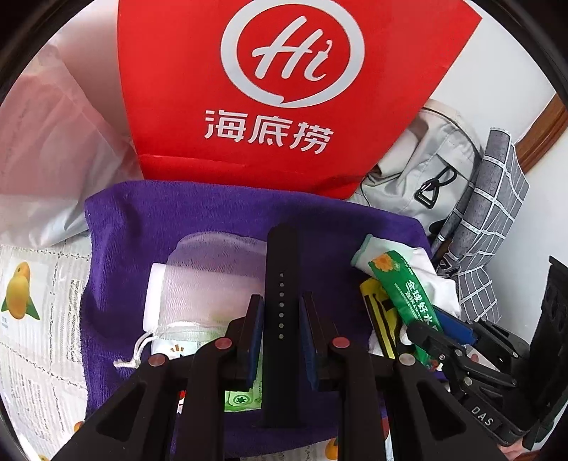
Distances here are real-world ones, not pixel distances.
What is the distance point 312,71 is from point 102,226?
187 mm

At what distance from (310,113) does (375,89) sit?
52 mm

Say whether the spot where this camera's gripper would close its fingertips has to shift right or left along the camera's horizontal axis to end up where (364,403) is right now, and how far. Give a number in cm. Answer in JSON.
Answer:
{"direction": "right", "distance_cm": 2.5}

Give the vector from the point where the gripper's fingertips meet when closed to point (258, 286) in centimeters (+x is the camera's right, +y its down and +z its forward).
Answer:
(-1.5, -0.6, 2.2)

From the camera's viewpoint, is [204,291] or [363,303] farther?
[363,303]

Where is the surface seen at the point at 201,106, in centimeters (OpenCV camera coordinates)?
(-5.4, -9.4, 11.8)

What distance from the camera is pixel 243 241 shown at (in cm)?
18.4

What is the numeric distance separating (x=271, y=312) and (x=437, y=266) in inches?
9.22

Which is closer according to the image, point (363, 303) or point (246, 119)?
point (246, 119)

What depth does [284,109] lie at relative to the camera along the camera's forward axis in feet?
0.42

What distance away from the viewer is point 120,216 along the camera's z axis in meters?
0.14

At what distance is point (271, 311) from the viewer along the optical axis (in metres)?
0.12

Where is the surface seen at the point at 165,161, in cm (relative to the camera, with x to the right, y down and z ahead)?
(-10.0, -7.4, 16.0)

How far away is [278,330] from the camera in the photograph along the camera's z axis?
0.377 feet

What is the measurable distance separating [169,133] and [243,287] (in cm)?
12.9

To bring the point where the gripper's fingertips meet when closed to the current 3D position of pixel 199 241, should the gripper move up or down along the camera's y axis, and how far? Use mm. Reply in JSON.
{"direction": "up", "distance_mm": 39}

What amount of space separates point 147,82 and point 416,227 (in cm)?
30.6

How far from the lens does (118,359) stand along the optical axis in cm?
10.0

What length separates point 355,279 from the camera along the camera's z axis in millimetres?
211

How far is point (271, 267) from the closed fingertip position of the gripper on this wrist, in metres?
0.02

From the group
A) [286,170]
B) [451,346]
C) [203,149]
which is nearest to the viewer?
[451,346]

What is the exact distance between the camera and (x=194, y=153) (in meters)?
0.16

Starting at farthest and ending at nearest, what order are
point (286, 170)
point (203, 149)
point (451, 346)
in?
point (286, 170), point (203, 149), point (451, 346)

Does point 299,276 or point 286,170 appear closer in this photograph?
point 299,276

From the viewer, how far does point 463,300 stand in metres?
0.24

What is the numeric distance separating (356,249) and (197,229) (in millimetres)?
163

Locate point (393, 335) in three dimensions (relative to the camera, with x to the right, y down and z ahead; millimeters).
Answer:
(100, 79, 162)
